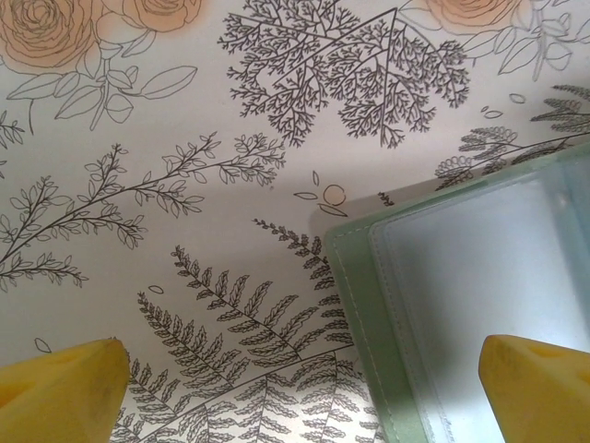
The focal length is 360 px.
[request] Operator question: how far should I jog the arm left/right and up/down to center on the sage-green card holder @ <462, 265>? No need to be exact.
[reply] 2 inches right; 0 inches up
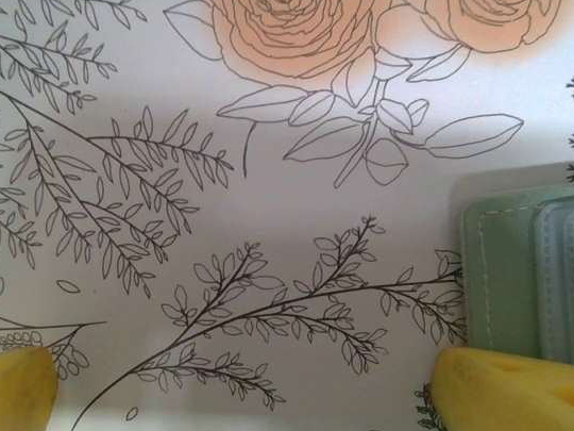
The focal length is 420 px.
[request] Operator question: how far should I jog the arm left/right and up/down to center on the sage green case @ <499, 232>? No need to be exact.
[reply] 2 inches right; 1 inch up
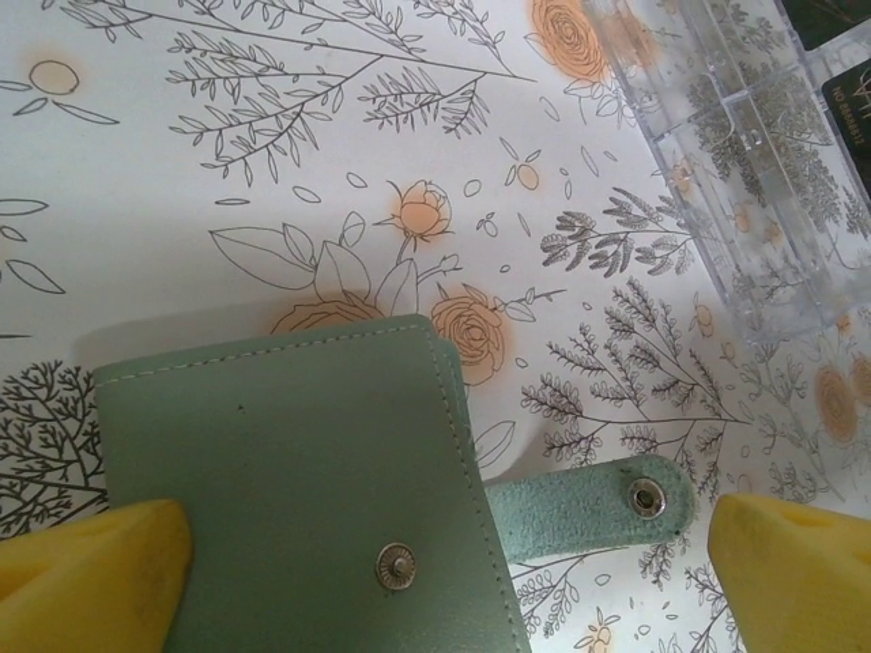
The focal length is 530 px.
[request] Operator question: how far should I jog the arm left/right and up/down to center on the thin dark credit card @ <821, 21>? No need to be exact.
[reply] 6 inches right; 4 inches up
